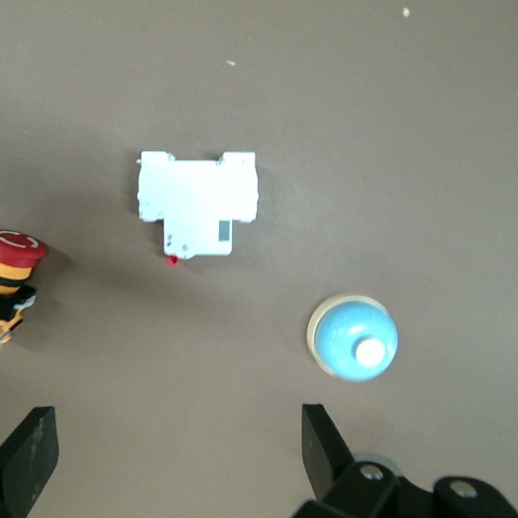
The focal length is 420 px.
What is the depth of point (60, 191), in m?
0.30
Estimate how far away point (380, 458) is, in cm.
34.6
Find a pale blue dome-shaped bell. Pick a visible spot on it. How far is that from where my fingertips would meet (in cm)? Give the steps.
Where the fingertips would meet: at (178, 412), depth ≈ 16.4 cm
Pale blue dome-shaped bell: at (351, 329), depth ≈ 29.3 cm
Forward = object depth - fingertip depth = 29.3 - 16.4 = 12.9 cm
Right of the fingertips ≈ 11.3 cm
Down from the fingertips ≈ -1.1 cm
Total distance = sqrt(forward^2 + right^2 + down^2) = sqrt(12.9^2 + 11.3^2 + (-1.1)^2) = 17.2 cm
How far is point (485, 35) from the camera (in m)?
0.30
